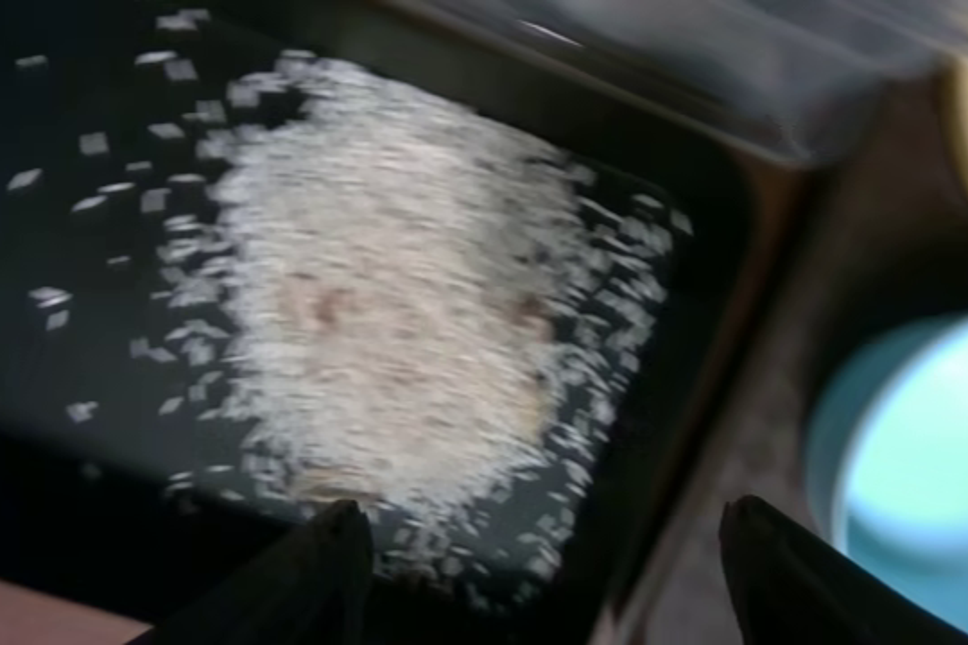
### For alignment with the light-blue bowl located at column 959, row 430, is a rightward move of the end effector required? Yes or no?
yes

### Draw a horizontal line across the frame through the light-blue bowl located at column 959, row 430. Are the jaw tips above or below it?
below

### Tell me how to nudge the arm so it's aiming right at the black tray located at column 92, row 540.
left by 15.8 centimeters, down by 8.7 centimeters

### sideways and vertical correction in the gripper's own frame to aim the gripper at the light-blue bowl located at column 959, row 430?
right by 15.2 centimeters, down by 5.4 centimeters

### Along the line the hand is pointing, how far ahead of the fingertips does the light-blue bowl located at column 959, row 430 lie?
10.0 centimeters

